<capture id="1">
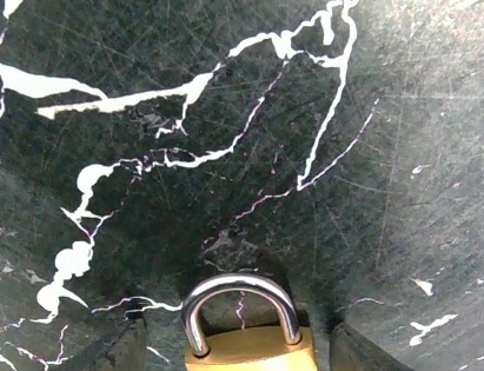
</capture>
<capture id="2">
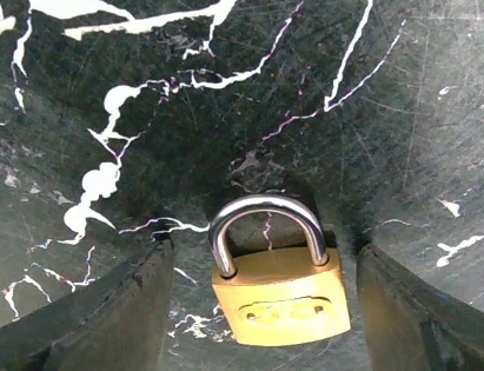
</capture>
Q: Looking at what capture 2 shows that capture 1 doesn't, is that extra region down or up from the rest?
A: Down
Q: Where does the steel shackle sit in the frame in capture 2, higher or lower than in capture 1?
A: Higher
